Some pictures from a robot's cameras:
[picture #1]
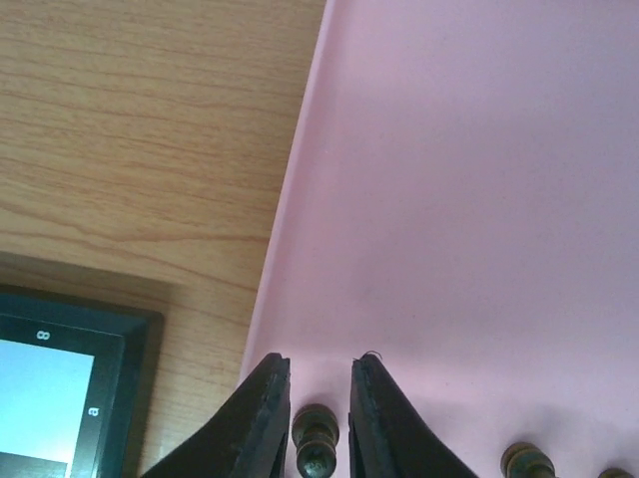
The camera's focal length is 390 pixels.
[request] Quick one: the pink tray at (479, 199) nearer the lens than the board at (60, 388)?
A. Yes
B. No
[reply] B
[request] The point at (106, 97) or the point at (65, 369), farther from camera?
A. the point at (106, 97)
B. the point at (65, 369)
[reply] A
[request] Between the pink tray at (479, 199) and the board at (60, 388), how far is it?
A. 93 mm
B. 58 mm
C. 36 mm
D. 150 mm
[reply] D
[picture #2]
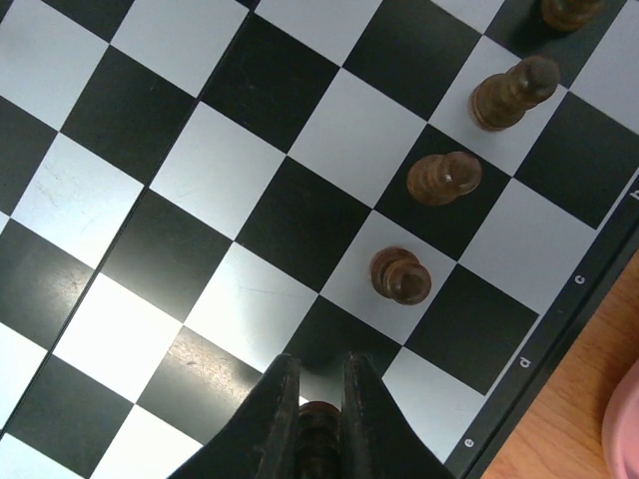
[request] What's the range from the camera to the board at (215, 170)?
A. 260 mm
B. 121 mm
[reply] B
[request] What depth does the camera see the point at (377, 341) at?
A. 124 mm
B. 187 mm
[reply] A
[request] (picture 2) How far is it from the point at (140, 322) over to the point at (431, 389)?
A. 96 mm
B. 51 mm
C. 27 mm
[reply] A
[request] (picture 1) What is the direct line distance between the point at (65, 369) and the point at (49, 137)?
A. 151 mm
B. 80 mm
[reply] B
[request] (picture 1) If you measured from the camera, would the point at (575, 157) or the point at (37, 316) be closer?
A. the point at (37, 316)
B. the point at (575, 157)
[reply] A
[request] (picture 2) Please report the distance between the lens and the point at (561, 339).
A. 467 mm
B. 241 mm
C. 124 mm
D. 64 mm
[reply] C
